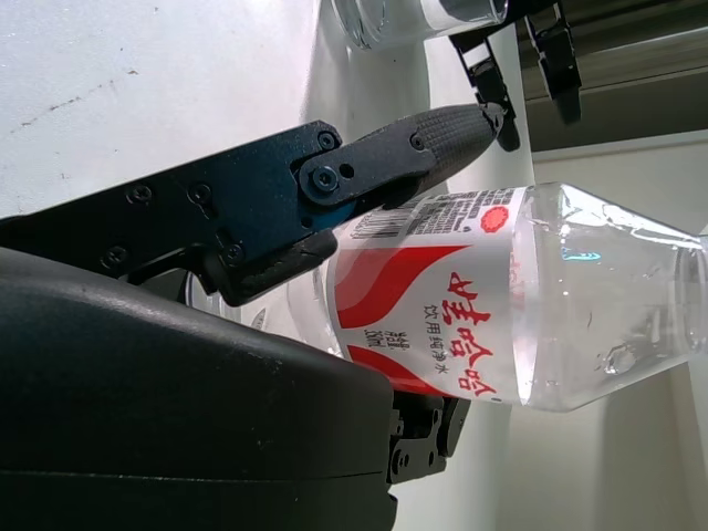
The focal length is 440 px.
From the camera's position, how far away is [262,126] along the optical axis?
0.650 feet

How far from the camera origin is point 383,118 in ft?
1.024

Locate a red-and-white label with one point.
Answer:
[443, 321]

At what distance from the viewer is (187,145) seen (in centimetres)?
16.1

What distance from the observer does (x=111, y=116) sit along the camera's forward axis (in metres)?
0.134

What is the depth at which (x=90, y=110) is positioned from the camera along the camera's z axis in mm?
129

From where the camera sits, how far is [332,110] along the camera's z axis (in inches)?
9.87

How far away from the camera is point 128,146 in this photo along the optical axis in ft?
0.458

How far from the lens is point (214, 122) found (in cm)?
17.2
